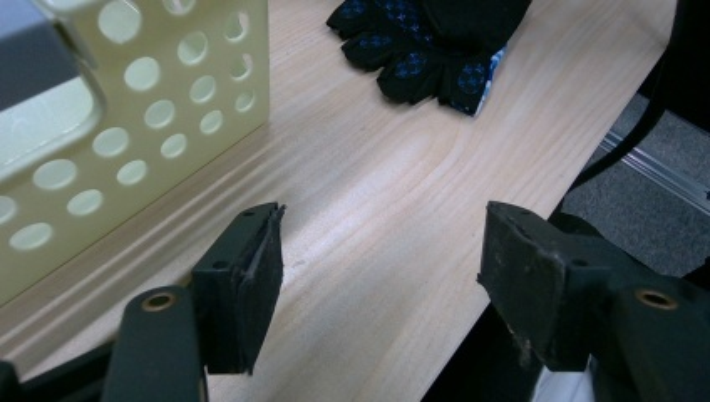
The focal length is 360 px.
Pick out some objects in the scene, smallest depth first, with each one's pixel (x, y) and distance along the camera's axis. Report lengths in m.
yellow plastic basket: [163, 87], 0.099 m
black glove: [424, 49], 0.181 m

